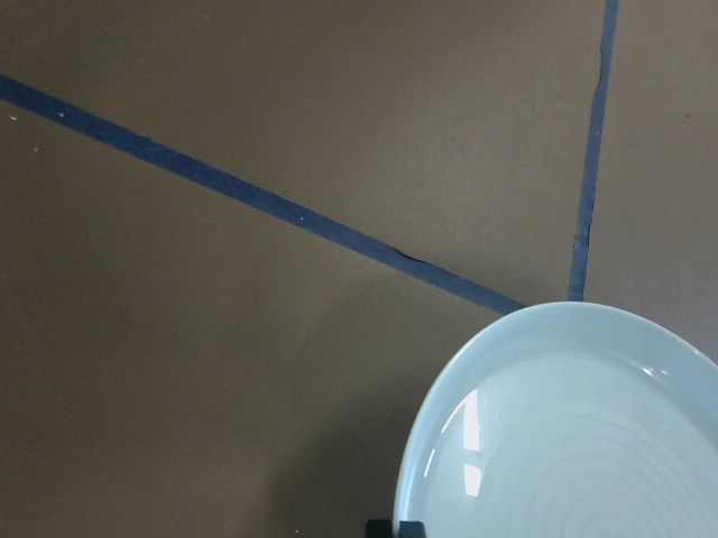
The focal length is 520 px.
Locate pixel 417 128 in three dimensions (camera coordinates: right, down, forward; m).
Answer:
(0.030, -0.073, 0.266)

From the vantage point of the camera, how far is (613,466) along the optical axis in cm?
20.9

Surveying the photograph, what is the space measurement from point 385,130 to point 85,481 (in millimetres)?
195

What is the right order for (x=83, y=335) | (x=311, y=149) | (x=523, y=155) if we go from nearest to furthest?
(x=83, y=335) → (x=311, y=149) → (x=523, y=155)

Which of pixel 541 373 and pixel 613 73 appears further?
pixel 613 73

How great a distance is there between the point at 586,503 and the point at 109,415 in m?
0.182

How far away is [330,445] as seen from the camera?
209 mm

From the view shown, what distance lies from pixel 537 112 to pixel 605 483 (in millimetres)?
199

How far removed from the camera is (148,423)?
0.621 ft

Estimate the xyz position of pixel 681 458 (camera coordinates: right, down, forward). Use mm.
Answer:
(135, 78, 218)

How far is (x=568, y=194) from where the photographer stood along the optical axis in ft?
0.958

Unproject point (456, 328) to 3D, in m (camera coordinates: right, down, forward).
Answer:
(0.045, 0.027, 0.244)

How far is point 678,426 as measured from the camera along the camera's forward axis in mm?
220

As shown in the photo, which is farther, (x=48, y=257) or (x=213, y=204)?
(x=213, y=204)

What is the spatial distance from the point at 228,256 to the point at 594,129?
232 mm

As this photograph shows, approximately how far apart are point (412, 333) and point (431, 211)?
62 millimetres

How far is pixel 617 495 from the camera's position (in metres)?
0.207

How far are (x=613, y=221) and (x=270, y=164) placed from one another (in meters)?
0.197

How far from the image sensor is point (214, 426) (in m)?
0.197

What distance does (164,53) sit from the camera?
228mm

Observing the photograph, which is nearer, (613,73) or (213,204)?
(213,204)

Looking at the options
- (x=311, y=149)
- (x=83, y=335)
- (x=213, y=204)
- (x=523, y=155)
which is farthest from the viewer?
(x=523, y=155)

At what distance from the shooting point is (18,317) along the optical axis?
183 millimetres
